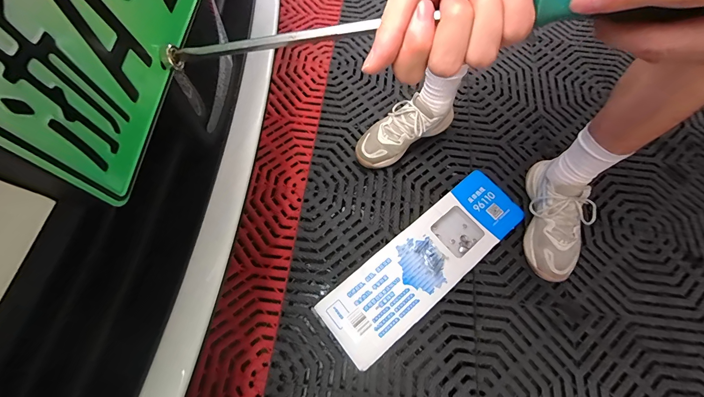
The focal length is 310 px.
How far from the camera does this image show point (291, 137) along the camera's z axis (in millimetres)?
769

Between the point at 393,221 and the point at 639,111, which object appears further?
the point at 393,221

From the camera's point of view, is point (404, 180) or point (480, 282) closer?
point (480, 282)

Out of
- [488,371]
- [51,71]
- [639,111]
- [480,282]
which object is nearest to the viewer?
[51,71]

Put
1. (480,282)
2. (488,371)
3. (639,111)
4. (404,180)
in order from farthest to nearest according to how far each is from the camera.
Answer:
(404,180), (480,282), (488,371), (639,111)

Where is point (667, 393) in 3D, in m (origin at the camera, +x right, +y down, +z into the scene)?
(0.567, 0.350, 0.549)

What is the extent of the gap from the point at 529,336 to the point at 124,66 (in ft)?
2.391

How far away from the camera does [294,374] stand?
0.572m

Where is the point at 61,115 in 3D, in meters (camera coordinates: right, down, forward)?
(-0.152, -0.043, 0.160)

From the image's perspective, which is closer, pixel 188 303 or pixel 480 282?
pixel 188 303

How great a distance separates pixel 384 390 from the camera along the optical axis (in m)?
0.568

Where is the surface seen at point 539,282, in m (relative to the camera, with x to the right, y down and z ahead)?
(0.395, 0.175, 0.642)

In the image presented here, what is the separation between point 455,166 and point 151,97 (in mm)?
654

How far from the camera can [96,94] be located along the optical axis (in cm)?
18.2

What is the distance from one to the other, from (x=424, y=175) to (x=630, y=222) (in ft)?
1.531

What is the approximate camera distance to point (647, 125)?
1.483ft

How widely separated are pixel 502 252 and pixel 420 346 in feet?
0.880

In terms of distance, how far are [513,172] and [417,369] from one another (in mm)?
495

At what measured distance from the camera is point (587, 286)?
636 millimetres

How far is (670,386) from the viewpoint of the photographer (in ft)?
1.827

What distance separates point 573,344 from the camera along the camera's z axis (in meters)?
0.589

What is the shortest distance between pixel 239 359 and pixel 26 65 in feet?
1.885

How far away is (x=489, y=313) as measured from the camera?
0.619m
